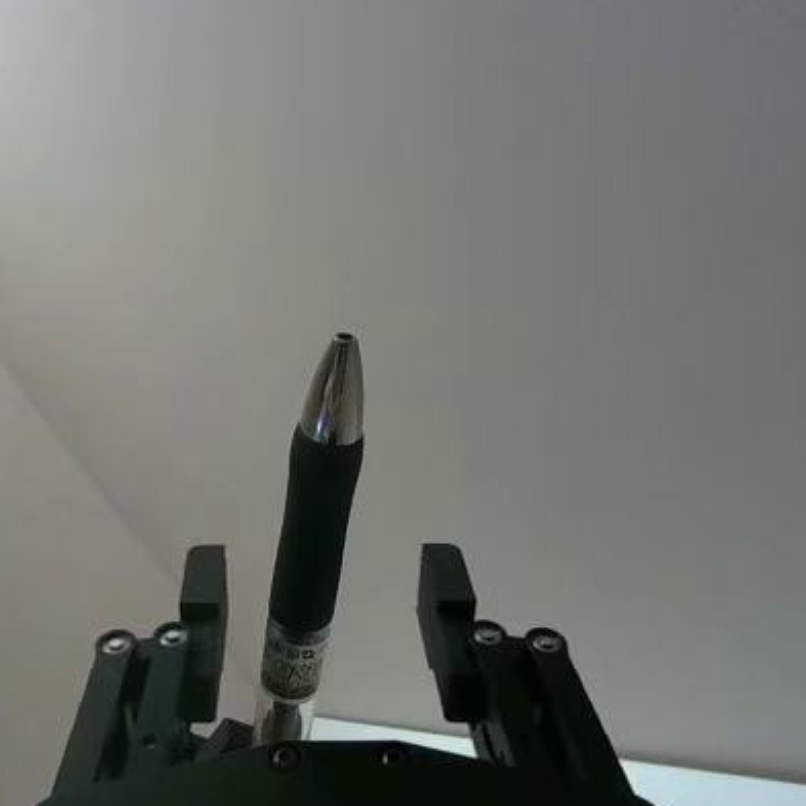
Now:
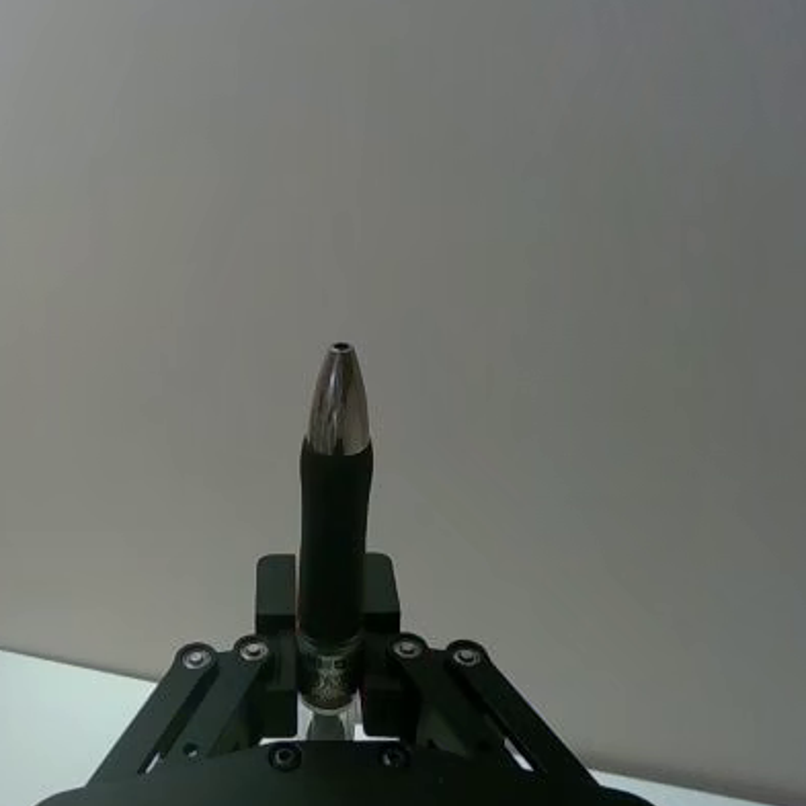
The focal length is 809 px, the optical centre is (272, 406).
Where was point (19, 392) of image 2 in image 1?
hidden
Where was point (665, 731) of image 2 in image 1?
out of view
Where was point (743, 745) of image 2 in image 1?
out of view
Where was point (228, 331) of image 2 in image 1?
[513, 391]
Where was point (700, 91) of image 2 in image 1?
out of view
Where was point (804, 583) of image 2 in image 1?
out of view
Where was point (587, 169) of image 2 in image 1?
out of view
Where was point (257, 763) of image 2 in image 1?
on the gripper
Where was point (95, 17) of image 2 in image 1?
[321, 140]
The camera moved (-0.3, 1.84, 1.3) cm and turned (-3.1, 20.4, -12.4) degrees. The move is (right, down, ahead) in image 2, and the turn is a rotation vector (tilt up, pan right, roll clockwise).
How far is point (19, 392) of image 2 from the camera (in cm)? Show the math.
In image 1: hidden, so can't triangulate
Depth ~ 54.4 cm
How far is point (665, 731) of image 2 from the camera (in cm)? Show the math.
In image 1: out of view, so can't triangulate
Depth ~ 34.9 cm
